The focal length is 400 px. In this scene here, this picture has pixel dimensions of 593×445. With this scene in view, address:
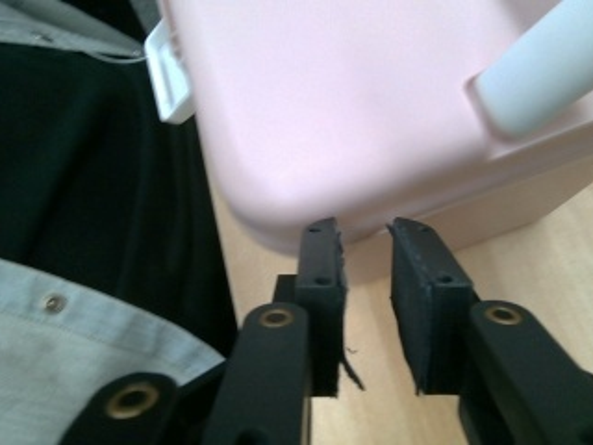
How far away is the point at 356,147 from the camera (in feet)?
0.368

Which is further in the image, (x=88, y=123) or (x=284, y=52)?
(x=88, y=123)

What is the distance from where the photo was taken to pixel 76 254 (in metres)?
0.235

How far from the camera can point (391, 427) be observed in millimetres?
217

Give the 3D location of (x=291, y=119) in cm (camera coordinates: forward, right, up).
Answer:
(11.8, -0.1, 3.0)

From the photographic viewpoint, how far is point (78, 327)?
0.758 ft

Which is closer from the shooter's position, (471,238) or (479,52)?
(479,52)

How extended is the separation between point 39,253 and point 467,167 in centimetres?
21.9

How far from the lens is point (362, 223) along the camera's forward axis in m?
0.105

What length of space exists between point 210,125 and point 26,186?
154 mm

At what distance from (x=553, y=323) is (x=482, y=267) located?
1.85 inches

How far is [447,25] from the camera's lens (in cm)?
11.6

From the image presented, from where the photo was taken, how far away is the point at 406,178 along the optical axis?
110mm

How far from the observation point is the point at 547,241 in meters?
0.222

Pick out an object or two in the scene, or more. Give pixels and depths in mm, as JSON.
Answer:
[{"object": "latch", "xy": [169, 78], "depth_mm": 175}, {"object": "handle", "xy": [579, 47], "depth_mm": 79}]

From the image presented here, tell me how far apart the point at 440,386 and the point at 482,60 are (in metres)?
0.090

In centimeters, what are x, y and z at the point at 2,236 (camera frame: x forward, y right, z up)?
(21.6, -14.8, -0.7)
